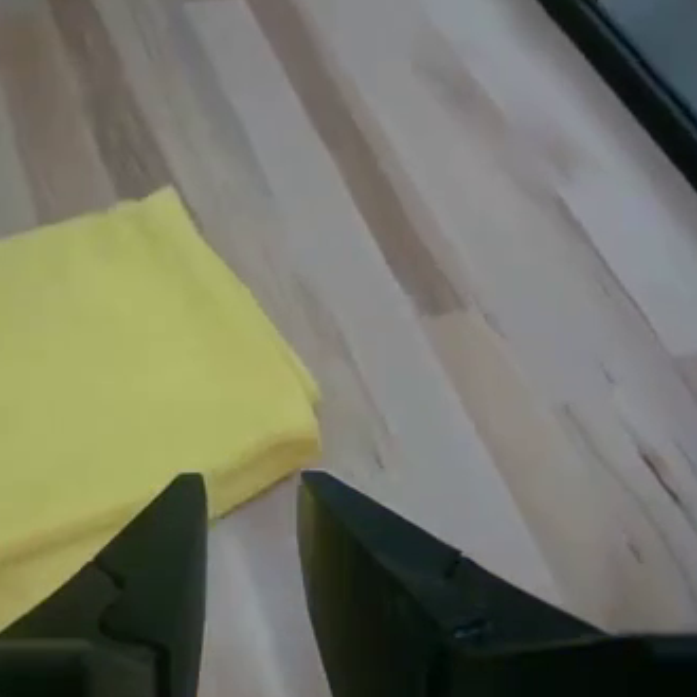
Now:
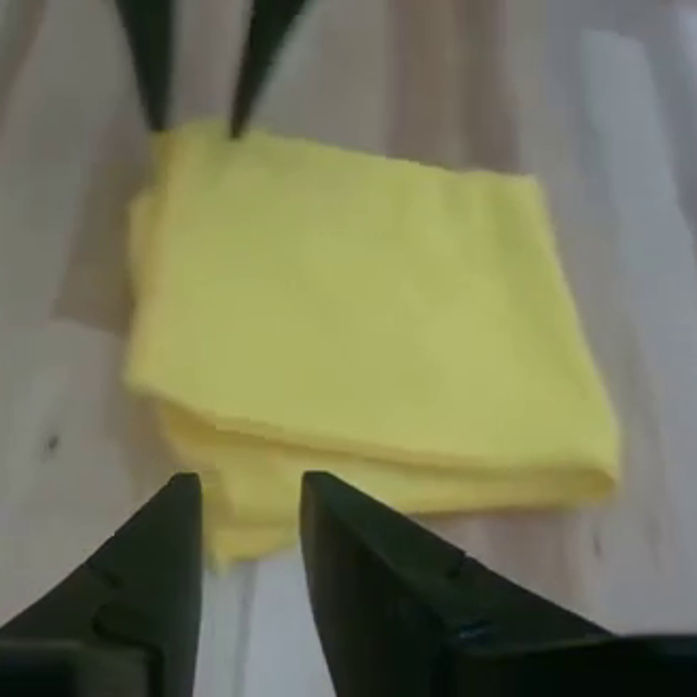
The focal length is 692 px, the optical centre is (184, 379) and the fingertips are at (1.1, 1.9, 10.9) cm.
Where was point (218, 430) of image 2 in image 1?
out of view
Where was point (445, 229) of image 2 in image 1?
[105, 273]
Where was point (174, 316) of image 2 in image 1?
out of view
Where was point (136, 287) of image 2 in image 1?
out of view
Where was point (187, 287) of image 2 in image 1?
out of view
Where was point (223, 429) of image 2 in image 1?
out of view
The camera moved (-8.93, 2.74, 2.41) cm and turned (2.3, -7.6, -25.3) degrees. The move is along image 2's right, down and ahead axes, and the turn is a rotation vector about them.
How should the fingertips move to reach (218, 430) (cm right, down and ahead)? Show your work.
Match in image 1: out of view, so can't triangulate
Depth ≈ 24.0 cm
Right of the camera = (x - centre x) * depth / focal length = (218 - 184) * 24.0 / 692 = 1.2 cm
Down from the camera = (y - centre y) * depth / focal length = (430 - 379) * 24.0 / 692 = 1.8 cm
Offset = (right, down, depth) - fingertips = (1.2, 1.8, 24.0) - (1.1, 1.9, 10.9) = (0.1, -0.1, 13.1) cm
Between the fingers? no
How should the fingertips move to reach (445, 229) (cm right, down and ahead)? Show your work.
Match in image 1: (105, 273)
Lens distortion: small
With the camera's turn undone = (105, 273) rotated by (-2.3, 7.6, 25.3) degrees = (241, 297)
Shift in x = 241 - 445 = -204 px
Pixels from centre = 241 - 184 = 57 px
Depth = (focal length * move right - pixels from centre * move ahead) / shift = (692 * (-8.93) - 57 * 2.41) / (-204) = (-6179.56 - 137.37) / (-204) = -6316.93 / (-204) = 31.0 cm
Right of the camera = (x - centre x) * depth / focal length = (445 - 184) * 31.0 / 692 = 11.7 cm
Down from the camera = (y - centre y) * depth / focal length = (229 - 379) * 31.0 / 692 = -6.7 cm
Offset = (right, down, depth) - fingertips = (11.7, -6.7, 31.0) - (1.1, 1.9, 10.9) = (10.6, -8.6, 20.1) cm
Between the fingers? no
